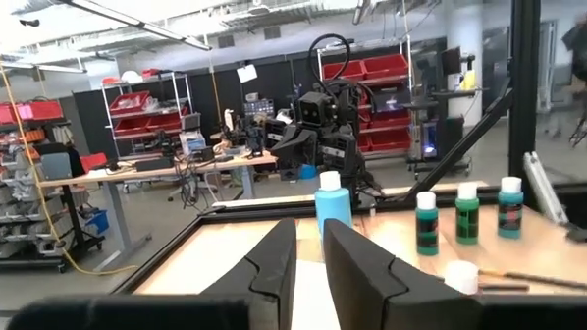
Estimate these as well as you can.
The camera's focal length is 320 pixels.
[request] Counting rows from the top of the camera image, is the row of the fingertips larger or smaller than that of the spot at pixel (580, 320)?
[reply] smaller
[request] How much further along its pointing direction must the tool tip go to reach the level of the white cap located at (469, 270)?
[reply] 8.2 inches
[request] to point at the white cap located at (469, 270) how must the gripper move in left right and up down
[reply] right: 8.0 inches, down: 6.5 inches
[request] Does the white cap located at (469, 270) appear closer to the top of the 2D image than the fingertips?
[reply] no
